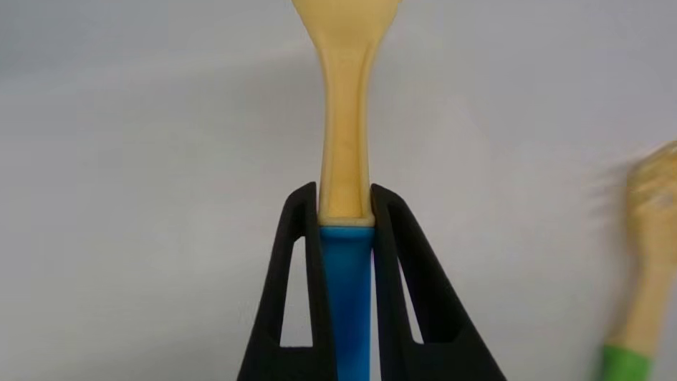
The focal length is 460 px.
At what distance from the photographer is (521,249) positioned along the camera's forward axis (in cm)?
21.0

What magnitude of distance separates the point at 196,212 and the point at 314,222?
10.3 cm

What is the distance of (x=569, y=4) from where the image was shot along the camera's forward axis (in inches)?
9.78

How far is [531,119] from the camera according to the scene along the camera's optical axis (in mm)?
228

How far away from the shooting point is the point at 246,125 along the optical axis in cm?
20.8

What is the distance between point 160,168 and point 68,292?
63 millimetres

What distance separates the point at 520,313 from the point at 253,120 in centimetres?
14.5

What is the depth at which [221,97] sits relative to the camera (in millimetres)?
210

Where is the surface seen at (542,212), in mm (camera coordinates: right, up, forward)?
(93, -11, 216)

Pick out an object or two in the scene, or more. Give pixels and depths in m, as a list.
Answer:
- spoon (344, 137): 0.119 m

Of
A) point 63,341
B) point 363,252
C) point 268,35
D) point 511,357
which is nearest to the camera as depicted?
point 363,252

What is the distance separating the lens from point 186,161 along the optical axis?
20.1 centimetres

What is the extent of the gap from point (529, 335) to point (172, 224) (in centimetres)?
16.1

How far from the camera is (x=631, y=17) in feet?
0.825

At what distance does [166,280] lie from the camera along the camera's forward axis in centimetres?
18.6

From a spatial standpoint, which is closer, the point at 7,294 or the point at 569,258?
the point at 7,294

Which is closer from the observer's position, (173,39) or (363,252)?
(363,252)

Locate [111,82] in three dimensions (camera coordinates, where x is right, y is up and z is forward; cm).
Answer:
(-10.2, 4.8, 20.5)
